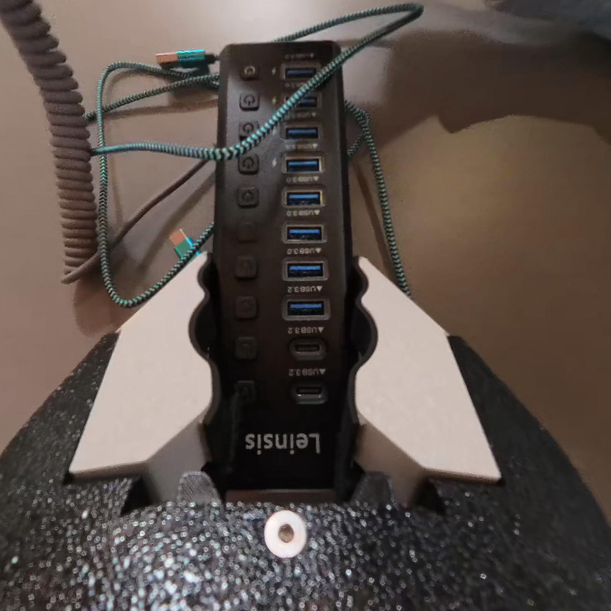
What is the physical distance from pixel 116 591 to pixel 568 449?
0.564 ft

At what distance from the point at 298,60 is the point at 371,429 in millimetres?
140

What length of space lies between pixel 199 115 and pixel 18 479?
0.666 ft

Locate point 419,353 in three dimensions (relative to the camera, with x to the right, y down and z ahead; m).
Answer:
(0.027, 0.011, 0.089)

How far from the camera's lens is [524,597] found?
0.048 m

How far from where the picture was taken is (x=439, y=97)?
0.632 feet

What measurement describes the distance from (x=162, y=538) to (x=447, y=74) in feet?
0.785

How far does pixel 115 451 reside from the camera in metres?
0.063

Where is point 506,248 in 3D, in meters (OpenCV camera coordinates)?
(0.094, -0.028, 0.173)

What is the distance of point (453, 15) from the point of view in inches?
8.02

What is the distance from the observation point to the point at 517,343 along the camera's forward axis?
0.163 metres

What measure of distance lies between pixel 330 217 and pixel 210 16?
0.638 ft

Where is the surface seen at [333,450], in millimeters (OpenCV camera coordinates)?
(8, 44, 110)

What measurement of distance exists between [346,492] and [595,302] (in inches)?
5.59

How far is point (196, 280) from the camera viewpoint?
4.32 inches

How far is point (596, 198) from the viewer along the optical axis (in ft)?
0.576

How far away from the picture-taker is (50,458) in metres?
0.061

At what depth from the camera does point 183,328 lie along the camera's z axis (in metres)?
0.092
